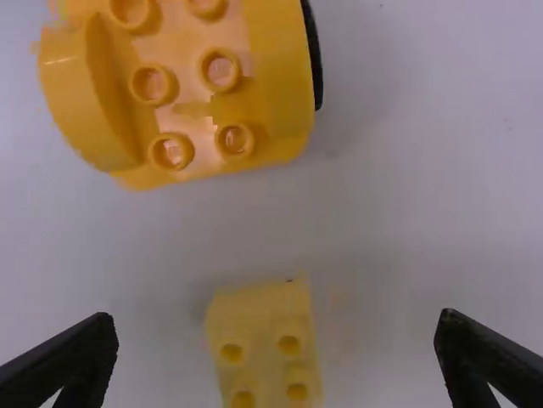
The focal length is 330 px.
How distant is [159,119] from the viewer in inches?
3.08

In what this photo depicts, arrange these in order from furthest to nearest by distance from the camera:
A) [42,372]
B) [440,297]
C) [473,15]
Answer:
[440,297], [473,15], [42,372]

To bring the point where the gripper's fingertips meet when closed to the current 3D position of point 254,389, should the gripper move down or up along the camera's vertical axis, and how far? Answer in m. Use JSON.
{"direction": "down", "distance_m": 0.019}

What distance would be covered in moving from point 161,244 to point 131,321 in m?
0.033

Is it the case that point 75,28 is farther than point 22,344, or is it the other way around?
point 22,344

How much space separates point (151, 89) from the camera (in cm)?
7.7

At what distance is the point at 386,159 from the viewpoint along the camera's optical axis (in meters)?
0.104

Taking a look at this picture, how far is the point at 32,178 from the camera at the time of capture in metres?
0.106

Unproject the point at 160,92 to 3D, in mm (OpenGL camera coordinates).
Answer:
(-26, 27, -77)

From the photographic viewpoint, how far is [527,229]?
10.9 cm

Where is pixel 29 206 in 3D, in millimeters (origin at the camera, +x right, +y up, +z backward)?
(-80, 1, -109)

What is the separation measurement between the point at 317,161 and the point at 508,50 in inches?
2.47

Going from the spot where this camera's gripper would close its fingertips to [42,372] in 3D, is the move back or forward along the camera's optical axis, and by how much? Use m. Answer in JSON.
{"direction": "back", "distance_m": 0.028}

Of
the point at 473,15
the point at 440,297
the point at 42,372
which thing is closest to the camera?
the point at 42,372

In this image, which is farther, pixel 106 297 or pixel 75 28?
pixel 106 297

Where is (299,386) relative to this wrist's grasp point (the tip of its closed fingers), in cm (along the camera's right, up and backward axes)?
(0.8, -2.0, -0.6)

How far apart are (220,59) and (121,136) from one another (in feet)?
0.093

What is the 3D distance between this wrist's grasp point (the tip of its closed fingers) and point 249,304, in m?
0.011

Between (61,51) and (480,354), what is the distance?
111mm

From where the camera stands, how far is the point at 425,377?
0.411ft

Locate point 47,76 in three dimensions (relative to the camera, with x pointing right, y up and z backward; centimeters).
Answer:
(-4.6, 2.7, -6.7)

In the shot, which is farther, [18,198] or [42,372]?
[18,198]

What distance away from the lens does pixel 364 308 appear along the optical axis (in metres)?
0.118

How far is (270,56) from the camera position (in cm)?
6.6

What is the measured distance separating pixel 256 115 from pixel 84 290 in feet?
0.294

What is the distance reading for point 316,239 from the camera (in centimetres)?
11.1
